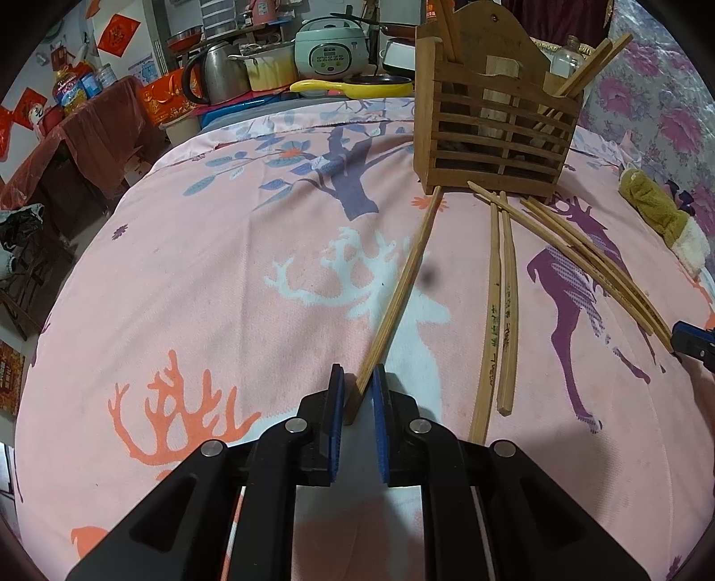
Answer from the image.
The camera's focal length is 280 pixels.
Please tell me the depth of the pink deer-print bedspread located at (201, 277) as seen from the camera.
approx. 6.5 in
How far is it from the wooden chopstick holder located at (492, 130) over to the pink deer-print bedspread located at (201, 277)?
approx. 9.8 in
Which is farther out, the point at (255, 404) or the point at (443, 138)?
the point at (443, 138)
Looking at this photo, what's the depth of the wooden chopstick holder located at (492, 130)?
approx. 6.8 in
Report the depth value at the point at (240, 167).
approx. 10.4 in
Tell me the distance from the viewpoint to the point at (366, 451).
approx. 4.2 in
How far from the point at (437, 261) is the point at (240, 167)?
approx. 9.7 in
